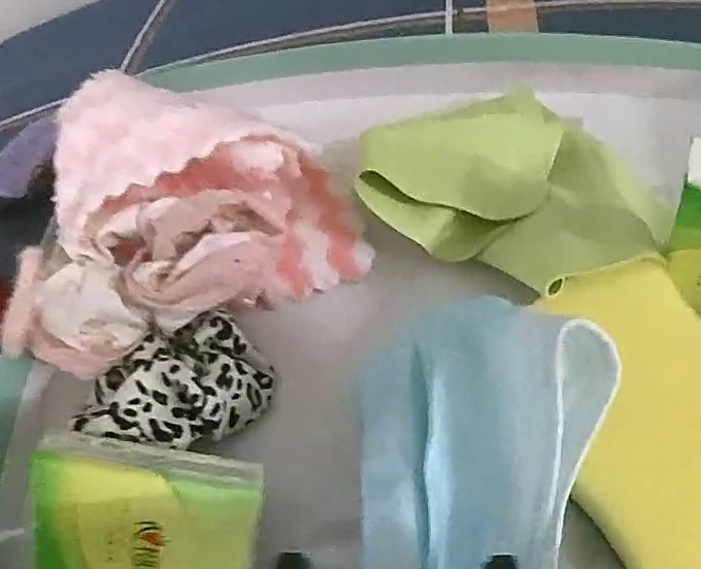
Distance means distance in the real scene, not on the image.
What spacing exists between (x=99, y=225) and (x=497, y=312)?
14.0cm

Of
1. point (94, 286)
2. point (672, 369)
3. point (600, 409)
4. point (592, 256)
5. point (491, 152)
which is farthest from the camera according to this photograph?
point (491, 152)

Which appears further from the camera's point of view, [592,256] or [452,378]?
[592,256]

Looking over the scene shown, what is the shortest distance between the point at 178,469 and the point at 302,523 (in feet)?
0.161

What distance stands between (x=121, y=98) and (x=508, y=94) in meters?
0.148

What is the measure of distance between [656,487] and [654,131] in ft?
0.521

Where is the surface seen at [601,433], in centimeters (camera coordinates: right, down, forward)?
(6.4, 3.7, 15.0)

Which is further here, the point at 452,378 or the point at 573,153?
the point at 573,153

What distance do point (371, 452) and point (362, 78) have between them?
7.31 inches

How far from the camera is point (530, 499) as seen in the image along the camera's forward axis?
124 millimetres

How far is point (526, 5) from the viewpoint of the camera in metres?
0.308

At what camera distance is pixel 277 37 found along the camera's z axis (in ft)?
1.123

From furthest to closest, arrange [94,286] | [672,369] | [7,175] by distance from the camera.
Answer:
1. [7,175]
2. [94,286]
3. [672,369]

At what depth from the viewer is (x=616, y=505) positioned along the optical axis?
139mm

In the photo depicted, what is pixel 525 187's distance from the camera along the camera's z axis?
21.2 cm

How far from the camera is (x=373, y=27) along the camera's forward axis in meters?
0.324

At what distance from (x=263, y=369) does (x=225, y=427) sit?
0.079 ft

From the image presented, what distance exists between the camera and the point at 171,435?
186 mm

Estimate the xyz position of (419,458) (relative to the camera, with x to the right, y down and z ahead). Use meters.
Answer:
(0.016, 0.040, 0.142)

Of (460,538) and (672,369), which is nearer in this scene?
(460,538)

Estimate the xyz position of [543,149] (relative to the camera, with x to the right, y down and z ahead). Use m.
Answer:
(0.069, -0.051, 0.222)

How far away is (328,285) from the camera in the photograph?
0.228 metres

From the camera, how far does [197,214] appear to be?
0.190 m
